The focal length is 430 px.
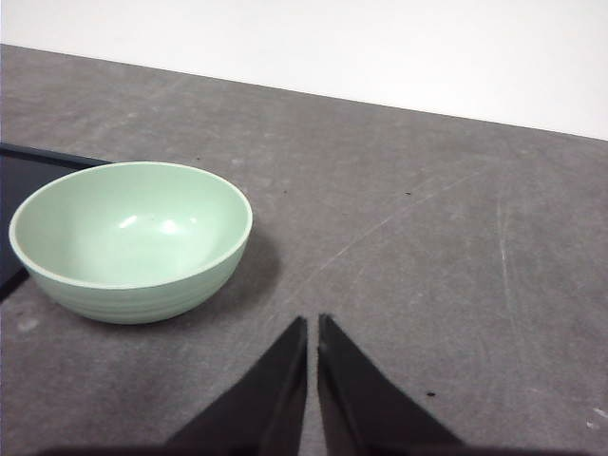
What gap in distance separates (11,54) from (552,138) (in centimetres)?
85.3

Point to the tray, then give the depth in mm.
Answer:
(28, 171), 390 mm

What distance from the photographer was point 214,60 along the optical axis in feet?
2.257

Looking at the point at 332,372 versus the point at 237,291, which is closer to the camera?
the point at 332,372

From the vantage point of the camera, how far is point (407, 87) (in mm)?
679

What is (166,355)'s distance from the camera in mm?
250

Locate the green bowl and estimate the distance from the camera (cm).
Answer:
(128, 237), 33.1 cm

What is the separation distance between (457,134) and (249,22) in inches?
13.94

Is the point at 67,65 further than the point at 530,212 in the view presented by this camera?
Yes

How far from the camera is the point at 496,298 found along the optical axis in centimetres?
33.0

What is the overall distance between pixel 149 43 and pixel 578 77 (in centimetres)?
65.8

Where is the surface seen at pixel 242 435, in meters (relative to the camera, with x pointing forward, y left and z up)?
(0.069, 0.011, -0.033)

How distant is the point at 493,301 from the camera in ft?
1.069

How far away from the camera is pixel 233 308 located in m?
0.288

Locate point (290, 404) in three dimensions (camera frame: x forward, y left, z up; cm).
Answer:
(8.4, 0.4, -3.5)

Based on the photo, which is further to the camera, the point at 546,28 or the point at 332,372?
the point at 546,28

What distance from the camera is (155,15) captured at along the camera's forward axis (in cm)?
66.3

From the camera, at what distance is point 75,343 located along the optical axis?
0.249 m

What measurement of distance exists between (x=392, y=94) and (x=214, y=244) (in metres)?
0.477
